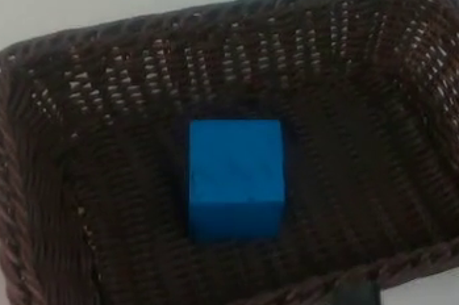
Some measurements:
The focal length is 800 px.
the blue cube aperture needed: 4.9 cm
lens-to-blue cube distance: 42.4 cm
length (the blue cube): 6.9 cm
